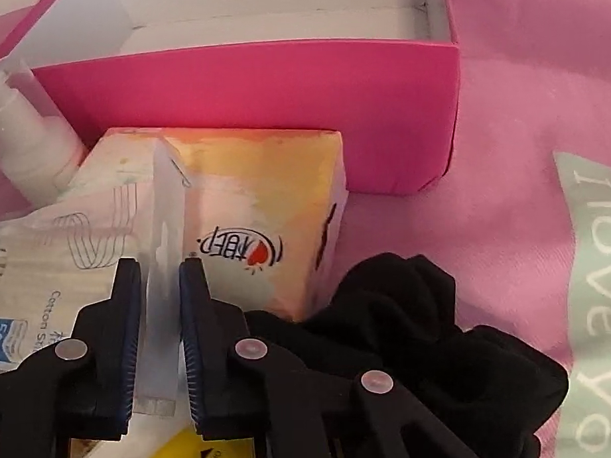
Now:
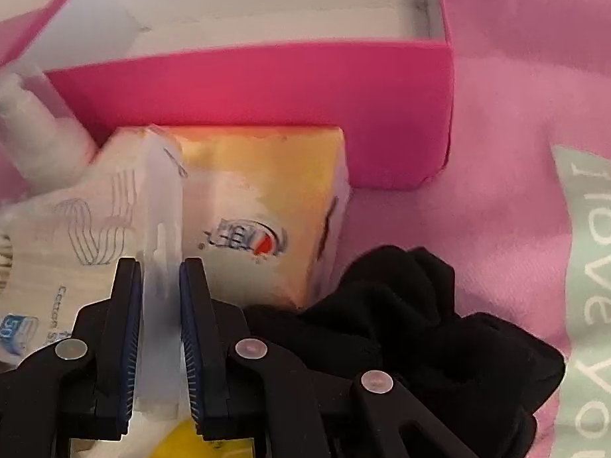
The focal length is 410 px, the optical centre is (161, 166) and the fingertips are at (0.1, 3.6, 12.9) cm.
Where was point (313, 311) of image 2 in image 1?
[311, 322]
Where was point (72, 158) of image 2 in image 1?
[60, 160]
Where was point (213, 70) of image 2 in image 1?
[208, 69]
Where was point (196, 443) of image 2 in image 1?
[189, 455]
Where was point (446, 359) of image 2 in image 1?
[448, 375]
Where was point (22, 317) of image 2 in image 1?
[11, 320]
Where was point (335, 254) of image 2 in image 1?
[332, 262]
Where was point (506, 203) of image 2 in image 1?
[508, 211]
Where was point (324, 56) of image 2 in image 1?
[326, 55]
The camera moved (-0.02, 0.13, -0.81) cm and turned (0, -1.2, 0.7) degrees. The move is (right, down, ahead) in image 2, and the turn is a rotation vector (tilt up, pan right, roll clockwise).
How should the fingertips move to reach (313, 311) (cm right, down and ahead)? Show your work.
Same point in image 1: (311, 322)
Lens distortion: too large to triangulate
Depth by eye: about 11.0 cm
Right of the camera: about 4.5 cm
Down from the camera: about 4.3 cm
From the fingertips = (right, down, depth) - fingertips = (4.5, 4.3, 11.0) - (0.1, 3.6, 12.9) = (4.4, 0.7, -1.9) cm
Between the fingers? maybe
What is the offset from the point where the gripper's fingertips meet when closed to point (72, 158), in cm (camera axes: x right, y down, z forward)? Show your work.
Same point in image 1: (60, 160)
Lens distortion: small
Corrected for the turn = (60, 160) rotated by (0, 1.2, -0.7) degrees = (69, 161)
Disparity in x = 69 - 72 = -3 px, too small to triangulate
Depth by eye: about 21.0 cm
Right of the camera = (x - centre x) * depth / focal length = (72 - 161) * 21.0 / 410 = -4.6 cm
Down from the camera = (y - centre y) * depth / focal length = (158 - 166) * 21.0 / 410 = -0.4 cm
From the fingertips = (right, down, depth) - fingertips = (-4.6, -0.4, 21.0) - (0.1, 3.6, 12.9) = (-4.7, -4.0, 8.1) cm
Between the fingers? no
